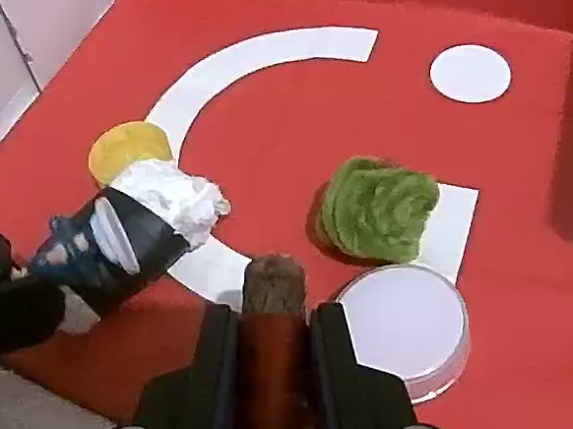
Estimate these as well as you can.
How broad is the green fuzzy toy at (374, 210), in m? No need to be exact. approx. 0.03m
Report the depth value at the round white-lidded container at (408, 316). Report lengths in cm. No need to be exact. approx. 16cm
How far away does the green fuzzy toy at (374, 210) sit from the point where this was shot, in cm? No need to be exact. approx. 17cm
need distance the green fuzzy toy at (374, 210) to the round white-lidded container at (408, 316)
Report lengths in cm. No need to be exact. approx. 3cm
